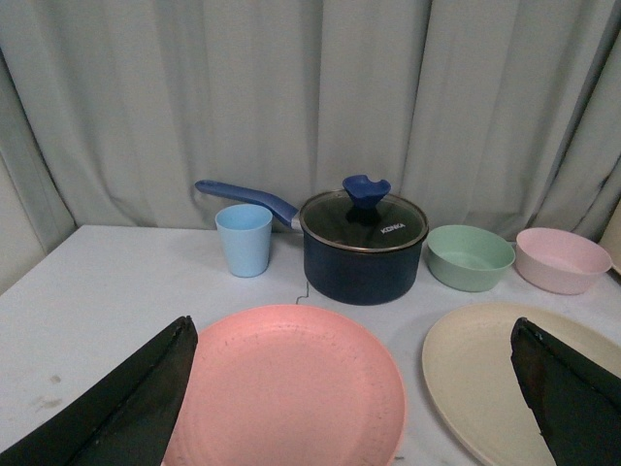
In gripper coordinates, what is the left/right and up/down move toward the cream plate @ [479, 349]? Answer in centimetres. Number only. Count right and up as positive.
(18.4, -25.7)
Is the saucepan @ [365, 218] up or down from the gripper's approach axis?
down
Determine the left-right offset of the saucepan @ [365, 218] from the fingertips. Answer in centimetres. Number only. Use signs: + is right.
6.4
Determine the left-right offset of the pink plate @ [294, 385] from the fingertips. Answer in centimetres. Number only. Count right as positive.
-2.5
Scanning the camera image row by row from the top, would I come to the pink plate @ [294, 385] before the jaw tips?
no
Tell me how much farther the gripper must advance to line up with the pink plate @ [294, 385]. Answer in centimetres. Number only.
18.7
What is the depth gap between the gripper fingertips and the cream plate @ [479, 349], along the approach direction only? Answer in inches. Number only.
9.4
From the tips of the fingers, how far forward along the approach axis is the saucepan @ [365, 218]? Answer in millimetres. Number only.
376
